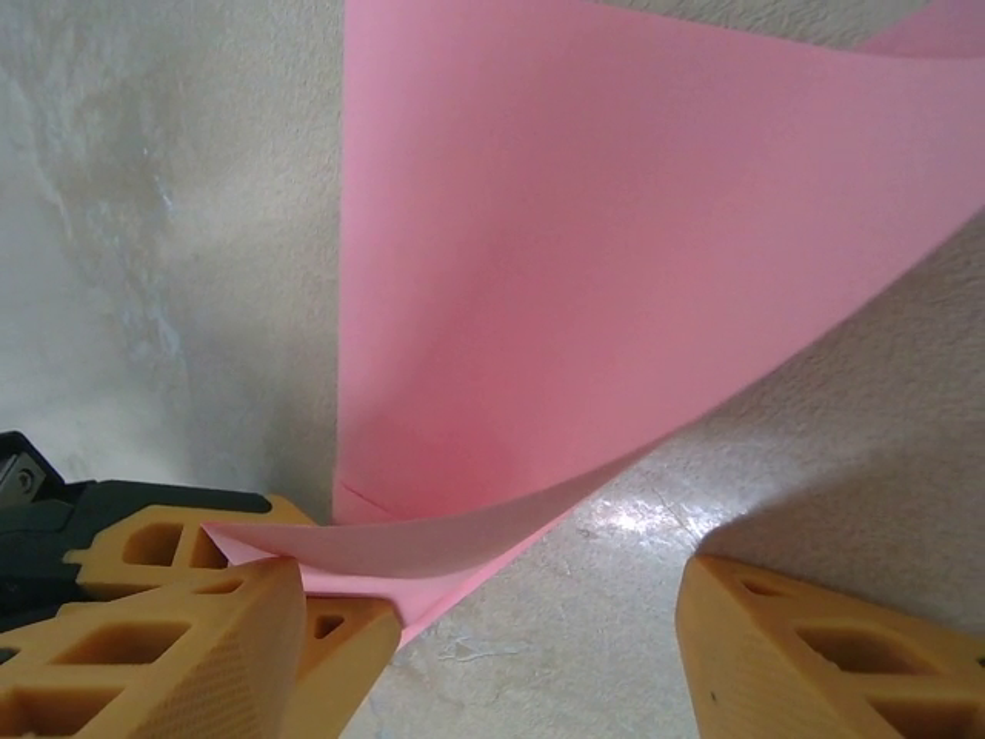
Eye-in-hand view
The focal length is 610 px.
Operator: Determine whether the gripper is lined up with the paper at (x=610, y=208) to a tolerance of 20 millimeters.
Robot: No.
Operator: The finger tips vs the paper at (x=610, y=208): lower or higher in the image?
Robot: Lower.
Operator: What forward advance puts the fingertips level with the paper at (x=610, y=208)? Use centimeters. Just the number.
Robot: 1.3
